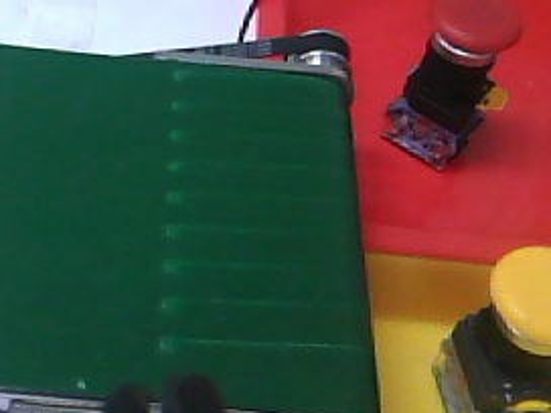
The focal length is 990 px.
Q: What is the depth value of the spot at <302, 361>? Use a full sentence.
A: The spot at <302, 361> has a depth from the camera of 31.1cm.
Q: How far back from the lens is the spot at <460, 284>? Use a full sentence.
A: The distance between the camera and the spot at <460, 284> comes out to 40.0cm.
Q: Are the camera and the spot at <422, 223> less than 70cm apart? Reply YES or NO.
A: YES
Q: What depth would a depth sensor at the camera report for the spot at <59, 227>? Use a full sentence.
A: The estimated depth of the spot at <59, 227> from the camera is 32.6cm.
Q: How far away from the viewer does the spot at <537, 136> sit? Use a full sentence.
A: The spot at <537, 136> has a depth from the camera of 48.8cm.
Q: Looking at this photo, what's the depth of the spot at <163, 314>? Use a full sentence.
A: The distance between the lens and the spot at <163, 314> is 31.2cm.
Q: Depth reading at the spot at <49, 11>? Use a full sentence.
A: The depth at the spot at <49, 11> is 49.7cm.
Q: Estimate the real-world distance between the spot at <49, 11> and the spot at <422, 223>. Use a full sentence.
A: The distance separating the spot at <49, 11> and the spot at <422, 223> is roughly 21.4cm.
